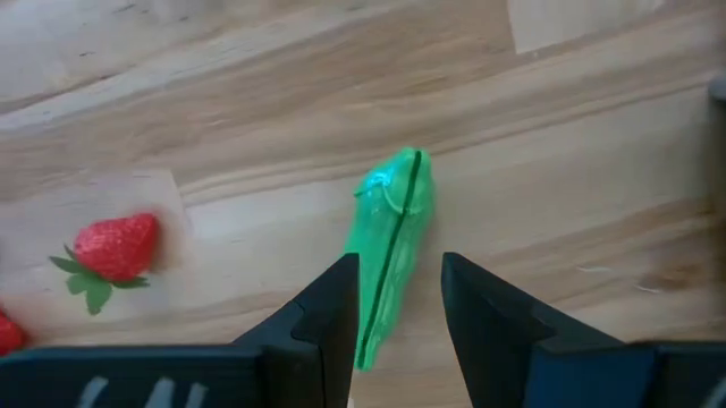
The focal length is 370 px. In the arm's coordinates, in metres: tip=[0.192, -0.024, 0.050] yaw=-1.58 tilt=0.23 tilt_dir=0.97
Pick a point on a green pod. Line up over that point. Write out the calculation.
Green pod: at (391, 249)
Spot straight below the gripper: (416, 227)
Offset right in the image ≈ -0.009 m
Offset up in the image ≈ -0.009 m
Image right, in the arm's axes = (cos(yaw), sin(yaw)) = (cos(-1.58), sin(-1.58)) = (-0.009, -1.000)
Image up, in the arm's axes = (-sin(yaw), cos(yaw)) = (1.000, -0.009)
Move = offset right · image right + offset up · image up = -0.009 · (-0.009, -1.000) + (-0.009) · (1.000, -0.009) = (-0.009, 0.009) m
Target = tip + move = (0.192, -0.024) + (-0.009, 0.009) = (0.183, -0.015) m
Distance to move = √((-0.009)² + 0.009²) = 0.013 m
Lined up before the move (within 0.02 m)? 0.013 < 0.02, so yes
